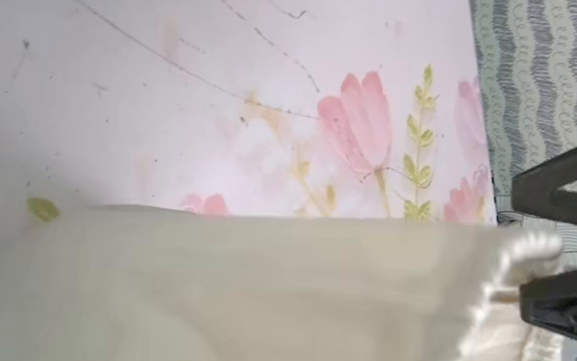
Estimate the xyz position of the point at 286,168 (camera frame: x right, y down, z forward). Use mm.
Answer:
(2, -8, 461)

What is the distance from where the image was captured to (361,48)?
0.529 m

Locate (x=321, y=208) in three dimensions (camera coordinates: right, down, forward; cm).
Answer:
(3.5, 2.7, 48.4)

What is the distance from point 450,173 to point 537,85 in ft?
0.661

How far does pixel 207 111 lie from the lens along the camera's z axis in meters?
0.417

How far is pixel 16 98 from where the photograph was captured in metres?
0.340

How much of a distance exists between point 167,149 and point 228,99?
6.8 cm

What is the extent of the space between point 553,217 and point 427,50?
1.529 feet

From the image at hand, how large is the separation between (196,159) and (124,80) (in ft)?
0.233

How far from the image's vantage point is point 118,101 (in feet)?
1.236

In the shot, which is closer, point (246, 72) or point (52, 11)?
point (52, 11)

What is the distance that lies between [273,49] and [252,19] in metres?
0.029

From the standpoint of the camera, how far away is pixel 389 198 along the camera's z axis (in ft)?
1.796

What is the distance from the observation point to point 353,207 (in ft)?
1.680

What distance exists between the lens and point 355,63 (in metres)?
0.520

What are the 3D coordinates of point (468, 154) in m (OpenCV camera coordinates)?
(0.250, -0.034, 0.650)

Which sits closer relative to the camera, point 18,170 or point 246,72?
point 18,170

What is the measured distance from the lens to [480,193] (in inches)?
26.31

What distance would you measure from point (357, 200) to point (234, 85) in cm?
16.9

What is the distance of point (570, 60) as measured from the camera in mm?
634
